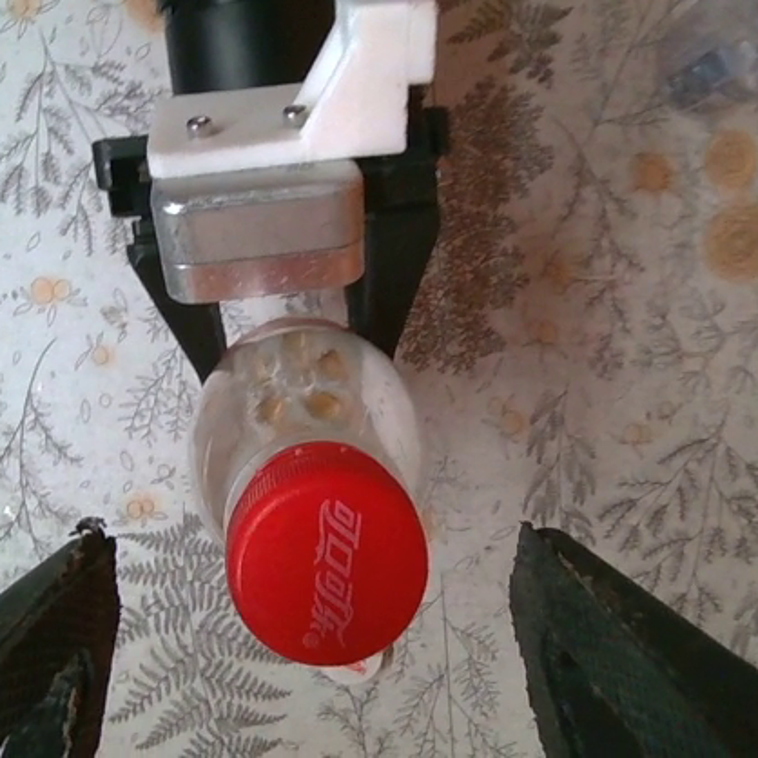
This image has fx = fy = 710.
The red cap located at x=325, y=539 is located 1 cm from the end effector's fingertips.
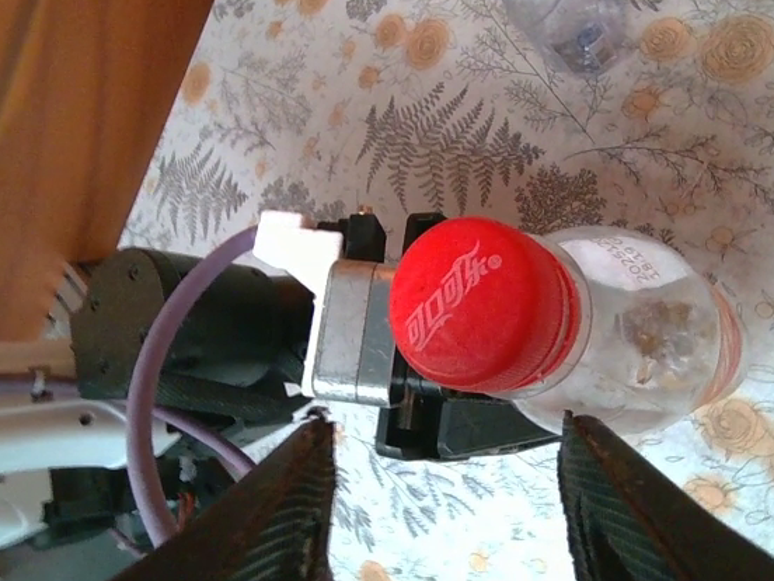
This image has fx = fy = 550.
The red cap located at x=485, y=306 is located 3 cm from the end effector's fingertips.
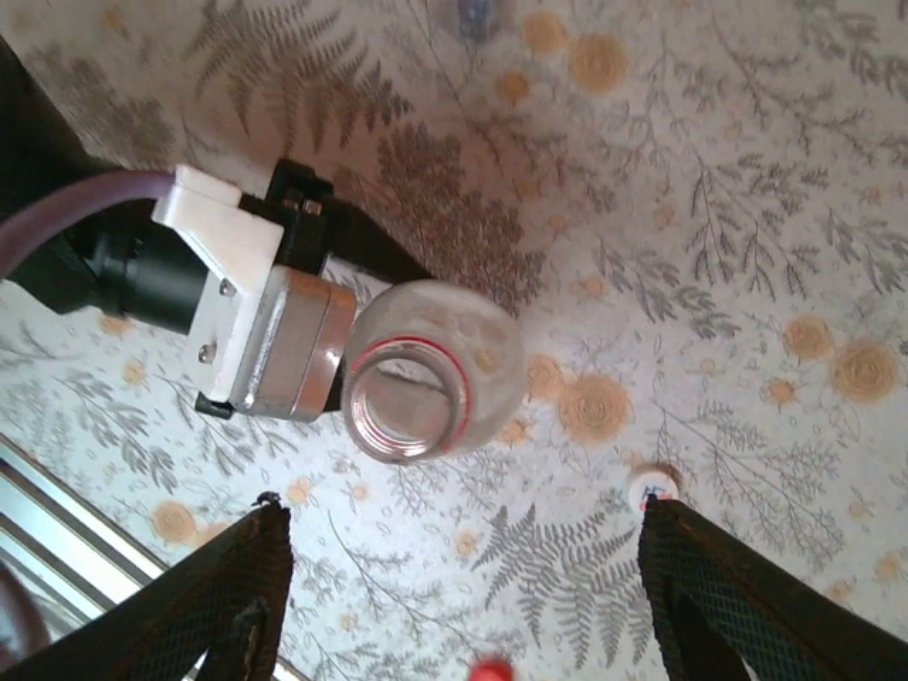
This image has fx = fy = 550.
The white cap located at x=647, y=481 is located 28 cm from the end effector's fingertips.
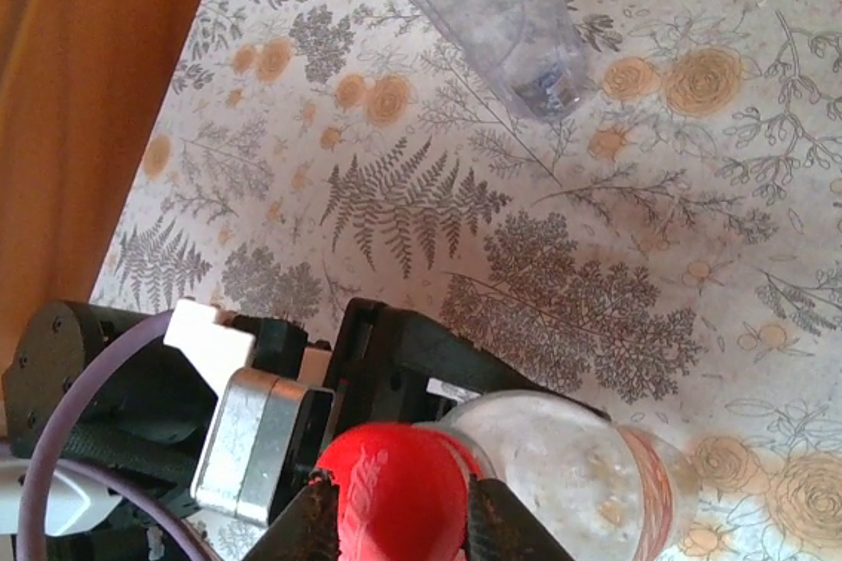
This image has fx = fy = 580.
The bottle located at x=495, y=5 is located 24 cm from the end effector's fingertips.
